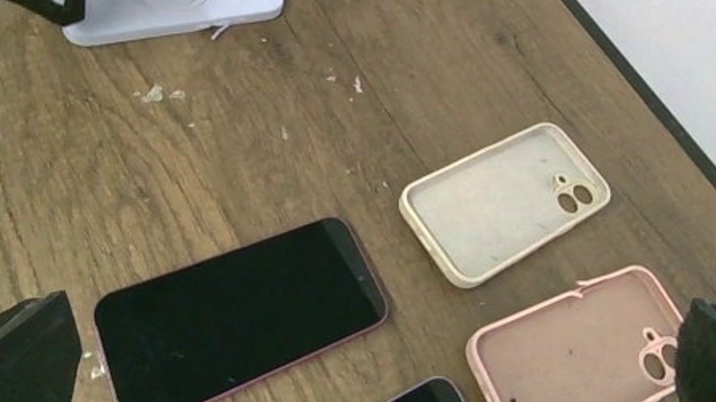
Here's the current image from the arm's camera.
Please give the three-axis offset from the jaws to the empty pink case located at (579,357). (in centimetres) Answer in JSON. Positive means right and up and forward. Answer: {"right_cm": 11.9, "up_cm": -22.0, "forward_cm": 20.9}
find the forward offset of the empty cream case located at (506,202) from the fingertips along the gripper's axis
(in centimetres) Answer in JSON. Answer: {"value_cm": 29.0}
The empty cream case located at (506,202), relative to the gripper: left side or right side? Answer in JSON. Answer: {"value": "right"}
